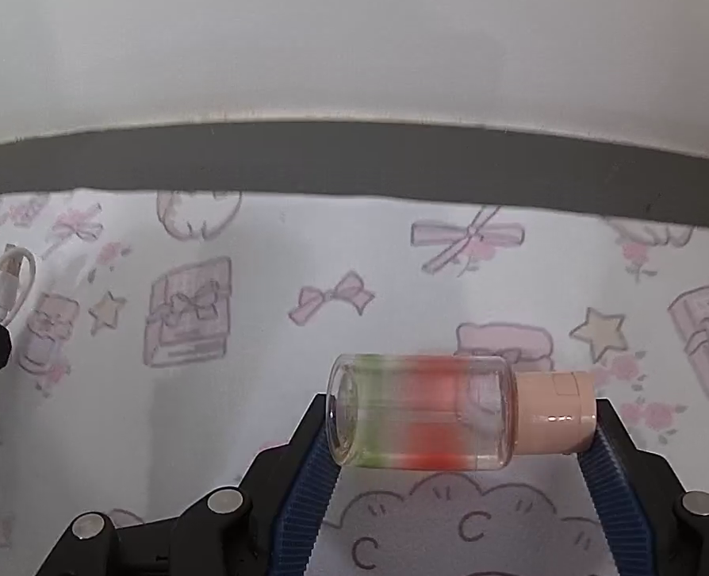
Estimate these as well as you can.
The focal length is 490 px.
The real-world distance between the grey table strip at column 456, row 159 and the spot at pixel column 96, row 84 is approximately 20.7 cm.
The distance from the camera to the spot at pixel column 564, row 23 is 14.8 cm.
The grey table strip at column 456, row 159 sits 19.0 cm from the camera.
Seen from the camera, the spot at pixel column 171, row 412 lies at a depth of 15.4 cm.
